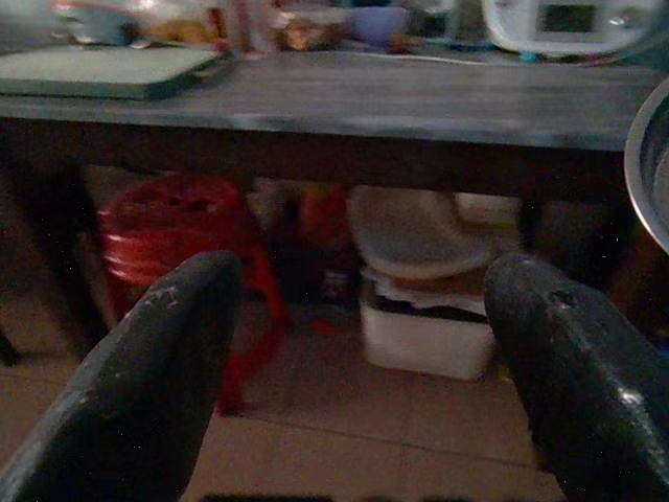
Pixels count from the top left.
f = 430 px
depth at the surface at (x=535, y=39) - 28.2 inches
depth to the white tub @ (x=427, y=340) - 36.1 inches
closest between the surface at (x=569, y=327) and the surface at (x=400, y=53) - The surface at (x=569, y=327)
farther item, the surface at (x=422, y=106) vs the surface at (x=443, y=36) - The surface at (x=443, y=36)
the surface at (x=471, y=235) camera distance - 37.5 inches
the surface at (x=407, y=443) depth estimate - 34.4 inches
